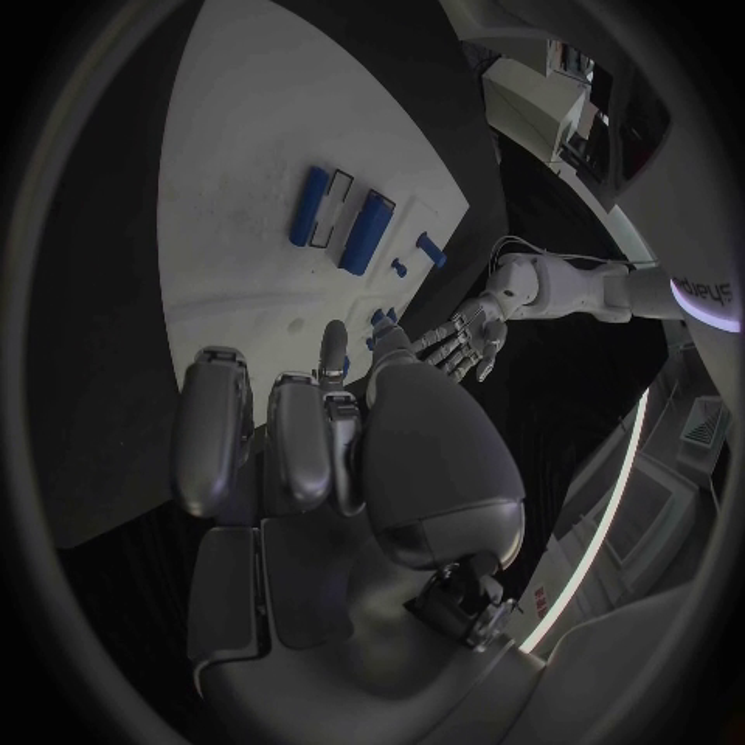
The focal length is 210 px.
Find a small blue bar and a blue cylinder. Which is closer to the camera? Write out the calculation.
Small blue bar: pixel (317, 182), depth ≈ 12.9 cm
Blue cylinder: pixel (422, 241), depth ≈ 26.4 cm
Depths: 12.9 < 26.4
Answer: small blue bar
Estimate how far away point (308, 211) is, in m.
0.14
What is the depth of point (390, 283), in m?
0.32
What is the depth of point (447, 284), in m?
0.52
